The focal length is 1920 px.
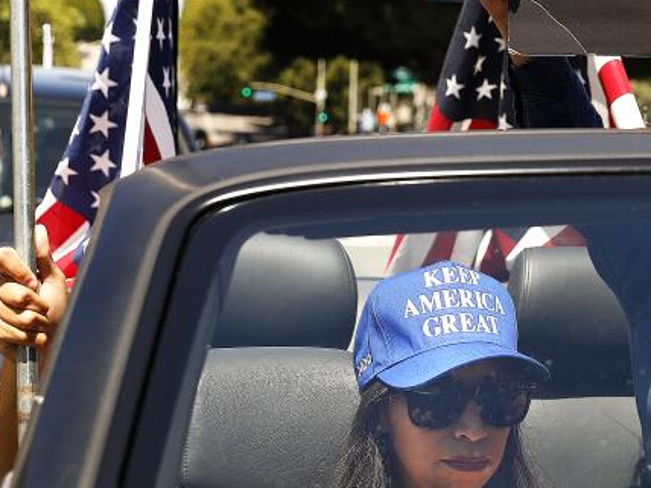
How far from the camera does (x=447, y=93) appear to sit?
5.43 metres

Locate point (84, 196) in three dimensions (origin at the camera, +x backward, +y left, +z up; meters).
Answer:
(-4.72, 0.58, 0.12)

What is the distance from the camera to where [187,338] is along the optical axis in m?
1.70

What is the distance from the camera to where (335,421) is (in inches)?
80.0

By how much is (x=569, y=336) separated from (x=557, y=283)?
91 mm

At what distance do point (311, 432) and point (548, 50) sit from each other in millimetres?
1260

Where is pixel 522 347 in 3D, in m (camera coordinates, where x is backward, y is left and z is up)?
(-2.06, -0.21, -0.11)

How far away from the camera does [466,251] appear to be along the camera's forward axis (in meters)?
2.03

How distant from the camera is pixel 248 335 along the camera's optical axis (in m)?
1.84

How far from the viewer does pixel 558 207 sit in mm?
1864

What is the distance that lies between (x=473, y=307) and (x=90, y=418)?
0.55 m

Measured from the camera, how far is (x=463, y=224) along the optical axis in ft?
6.23

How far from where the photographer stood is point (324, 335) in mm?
2087

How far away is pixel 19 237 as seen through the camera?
12.7 ft

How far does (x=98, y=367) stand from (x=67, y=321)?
93 millimetres

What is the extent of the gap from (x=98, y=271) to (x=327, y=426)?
1.19 feet

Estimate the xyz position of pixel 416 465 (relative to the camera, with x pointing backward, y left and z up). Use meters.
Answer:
(-1.95, -0.09, -0.22)

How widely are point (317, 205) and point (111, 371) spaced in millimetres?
268
